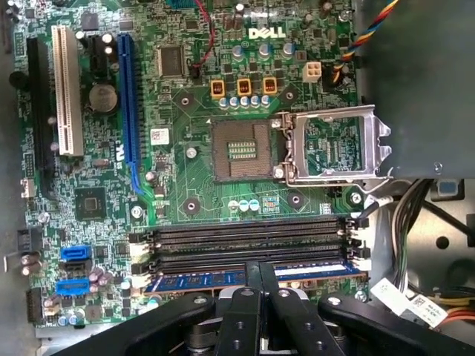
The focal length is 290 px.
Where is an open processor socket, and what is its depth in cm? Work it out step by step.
Pixel: (241, 152)
Edge pixels: (240, 122), (243, 180)
Apparent size = sqrt((243 - 240)^2 + (180 - 122)^2) = 58 px
True size ≈ 4.1 cm
Depth = focal length * true size / apparent size = 290 * 4.1 / 58 = 20.5 cm
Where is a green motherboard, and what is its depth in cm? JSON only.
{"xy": [186, 186], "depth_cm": 21.0}
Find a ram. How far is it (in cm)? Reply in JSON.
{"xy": [315, 269], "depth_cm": 19.3}
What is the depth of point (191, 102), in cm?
21.0
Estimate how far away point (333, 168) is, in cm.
21.3
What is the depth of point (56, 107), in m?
0.201
